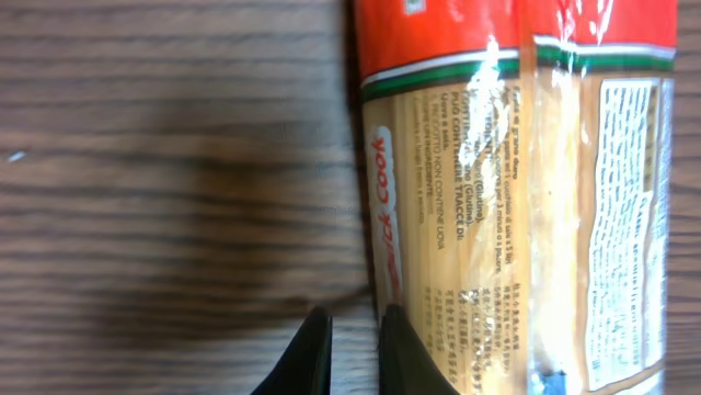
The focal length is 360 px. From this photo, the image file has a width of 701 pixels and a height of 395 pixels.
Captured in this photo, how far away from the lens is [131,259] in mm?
97

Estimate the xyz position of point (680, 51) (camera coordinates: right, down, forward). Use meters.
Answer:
(0.116, -0.052, 0.125)

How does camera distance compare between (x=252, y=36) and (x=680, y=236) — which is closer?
(x=252, y=36)

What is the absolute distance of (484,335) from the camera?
3.30 inches

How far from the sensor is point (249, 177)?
0.101 m

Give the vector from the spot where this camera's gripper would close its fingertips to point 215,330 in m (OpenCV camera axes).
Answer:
(-0.039, 0.005, 0.008)

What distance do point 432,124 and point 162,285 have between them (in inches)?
3.32

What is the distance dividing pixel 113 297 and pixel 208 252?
0.028 meters

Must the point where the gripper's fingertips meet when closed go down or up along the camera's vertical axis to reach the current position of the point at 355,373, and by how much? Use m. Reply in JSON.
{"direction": "down", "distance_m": 0.022}

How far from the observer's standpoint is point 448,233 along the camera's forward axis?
80 millimetres

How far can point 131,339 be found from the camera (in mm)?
99

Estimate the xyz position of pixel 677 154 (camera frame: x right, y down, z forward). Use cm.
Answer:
(12.0, -1.6, 13.0)

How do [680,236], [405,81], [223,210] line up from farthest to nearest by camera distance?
[680,236] > [223,210] > [405,81]

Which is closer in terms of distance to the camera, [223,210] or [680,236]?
[223,210]

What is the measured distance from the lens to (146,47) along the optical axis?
93 mm

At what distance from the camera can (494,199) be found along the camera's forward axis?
7.8cm

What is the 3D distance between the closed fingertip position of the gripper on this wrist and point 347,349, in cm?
2.2

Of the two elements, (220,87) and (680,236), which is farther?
(680,236)

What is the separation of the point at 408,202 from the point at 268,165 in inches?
1.68

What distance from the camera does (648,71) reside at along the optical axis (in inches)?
3.54

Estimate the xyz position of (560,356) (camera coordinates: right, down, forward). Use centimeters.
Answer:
(5.6, 4.2, 9.5)

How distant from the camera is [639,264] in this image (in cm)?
9.9

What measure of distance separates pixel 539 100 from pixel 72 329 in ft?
0.440

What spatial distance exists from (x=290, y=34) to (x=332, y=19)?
0.042 ft

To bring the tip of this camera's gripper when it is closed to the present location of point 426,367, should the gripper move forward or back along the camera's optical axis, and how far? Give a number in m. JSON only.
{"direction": "back", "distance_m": 0.032}

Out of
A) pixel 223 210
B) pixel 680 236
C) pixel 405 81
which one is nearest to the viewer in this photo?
pixel 405 81

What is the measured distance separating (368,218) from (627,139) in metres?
0.072
